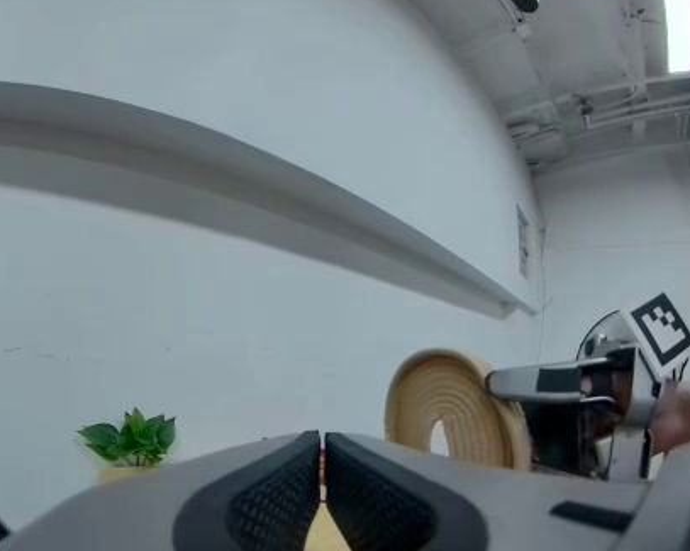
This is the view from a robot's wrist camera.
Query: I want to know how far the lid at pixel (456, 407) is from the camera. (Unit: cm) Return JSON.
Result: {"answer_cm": 22.6}
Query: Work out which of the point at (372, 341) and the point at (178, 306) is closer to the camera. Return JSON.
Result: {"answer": "point at (178, 306)"}
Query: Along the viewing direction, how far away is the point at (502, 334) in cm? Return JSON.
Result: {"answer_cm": 193.9}
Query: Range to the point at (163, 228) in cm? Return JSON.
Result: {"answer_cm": 51.7}
